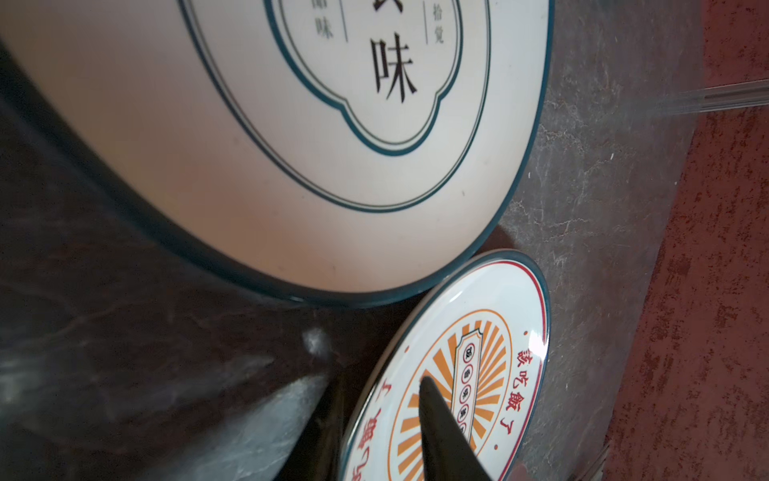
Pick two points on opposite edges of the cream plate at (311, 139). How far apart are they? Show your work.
Physical span ≈ 15.5 cm
Opposite edges: (68, 152), (528, 152)
Span in pixels = 528 - 68 = 460 px
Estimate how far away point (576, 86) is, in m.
0.20
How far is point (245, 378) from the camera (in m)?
0.09
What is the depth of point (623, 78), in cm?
25.4
